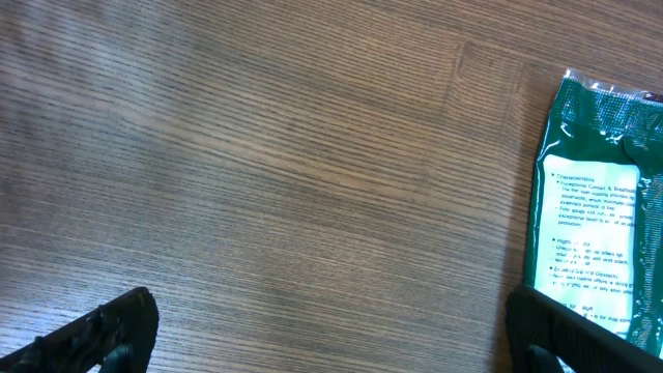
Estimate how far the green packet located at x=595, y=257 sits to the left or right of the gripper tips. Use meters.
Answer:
Right by 0.140 m
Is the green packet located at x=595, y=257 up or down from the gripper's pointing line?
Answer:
Down
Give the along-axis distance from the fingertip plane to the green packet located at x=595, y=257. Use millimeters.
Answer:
~72 mm
